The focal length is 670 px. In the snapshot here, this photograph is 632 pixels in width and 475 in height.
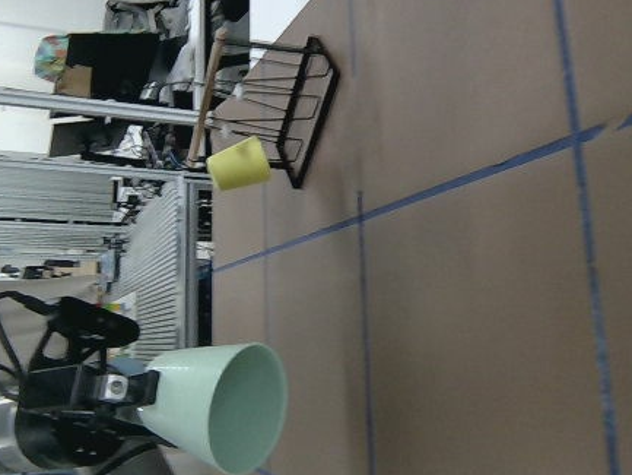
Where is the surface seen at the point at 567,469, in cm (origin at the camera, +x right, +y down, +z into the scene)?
(20.5, 18.9, 56.6)

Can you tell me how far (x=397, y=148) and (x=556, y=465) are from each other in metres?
0.407

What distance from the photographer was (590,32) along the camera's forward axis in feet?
1.792

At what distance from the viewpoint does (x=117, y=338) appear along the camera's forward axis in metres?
0.646

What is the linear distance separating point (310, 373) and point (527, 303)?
0.522m

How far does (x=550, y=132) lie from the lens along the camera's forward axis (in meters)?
0.588

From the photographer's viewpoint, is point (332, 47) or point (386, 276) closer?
point (386, 276)

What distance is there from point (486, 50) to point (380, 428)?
476 millimetres

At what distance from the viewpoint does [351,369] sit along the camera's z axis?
3.085ft

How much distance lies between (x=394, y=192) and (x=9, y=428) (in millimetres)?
492

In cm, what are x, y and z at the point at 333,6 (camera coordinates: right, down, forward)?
(2.7, -35.9, 103.0)

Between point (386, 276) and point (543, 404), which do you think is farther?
point (386, 276)

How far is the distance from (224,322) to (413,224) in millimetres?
845

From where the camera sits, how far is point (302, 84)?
113.3 cm

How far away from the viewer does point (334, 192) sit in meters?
1.006

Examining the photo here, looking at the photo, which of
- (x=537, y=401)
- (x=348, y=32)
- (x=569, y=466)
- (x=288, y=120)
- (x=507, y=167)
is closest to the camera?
(x=569, y=466)

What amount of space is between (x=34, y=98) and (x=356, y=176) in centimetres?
93.1

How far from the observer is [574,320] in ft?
1.840

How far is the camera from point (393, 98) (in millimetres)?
848

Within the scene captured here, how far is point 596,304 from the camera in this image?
540 mm

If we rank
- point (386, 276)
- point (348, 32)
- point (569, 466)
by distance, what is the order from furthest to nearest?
point (348, 32), point (386, 276), point (569, 466)

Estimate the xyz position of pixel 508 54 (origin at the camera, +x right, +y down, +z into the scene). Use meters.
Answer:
(0.185, -0.176, 0.641)

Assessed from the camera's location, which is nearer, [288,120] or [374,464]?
[374,464]
